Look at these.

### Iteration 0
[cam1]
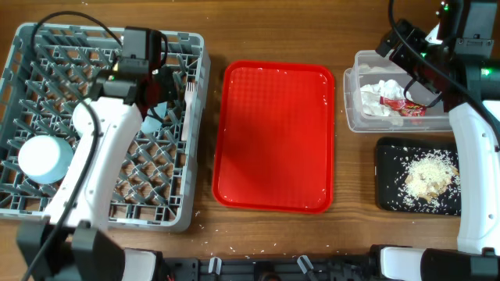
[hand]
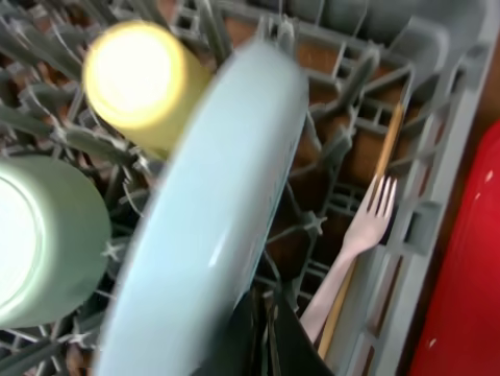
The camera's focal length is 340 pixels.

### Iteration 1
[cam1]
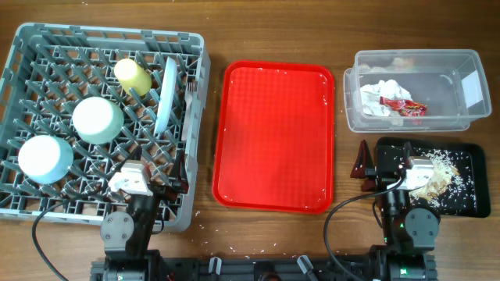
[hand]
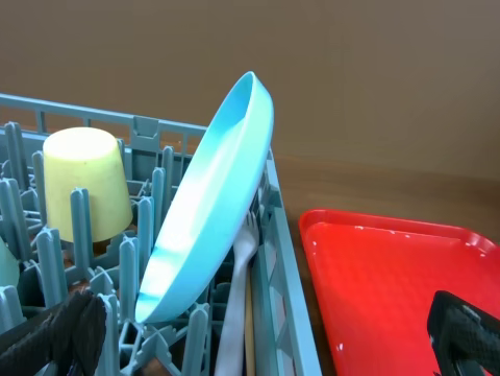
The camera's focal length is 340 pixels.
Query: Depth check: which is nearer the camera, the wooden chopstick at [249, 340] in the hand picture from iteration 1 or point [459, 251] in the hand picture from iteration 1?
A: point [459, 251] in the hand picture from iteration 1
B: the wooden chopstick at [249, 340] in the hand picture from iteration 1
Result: B
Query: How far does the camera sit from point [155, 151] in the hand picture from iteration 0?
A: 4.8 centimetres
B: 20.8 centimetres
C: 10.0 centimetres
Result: B
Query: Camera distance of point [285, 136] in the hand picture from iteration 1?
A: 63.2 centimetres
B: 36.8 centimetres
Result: A
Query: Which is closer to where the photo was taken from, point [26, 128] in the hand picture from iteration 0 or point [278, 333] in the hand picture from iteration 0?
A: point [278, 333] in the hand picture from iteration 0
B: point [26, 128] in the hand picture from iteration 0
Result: A
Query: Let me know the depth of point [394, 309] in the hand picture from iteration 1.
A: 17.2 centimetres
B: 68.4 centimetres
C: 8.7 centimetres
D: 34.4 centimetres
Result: D
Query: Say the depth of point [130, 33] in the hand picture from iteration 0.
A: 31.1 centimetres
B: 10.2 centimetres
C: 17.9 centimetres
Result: C
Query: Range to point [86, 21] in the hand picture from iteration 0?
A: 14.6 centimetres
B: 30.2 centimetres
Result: B
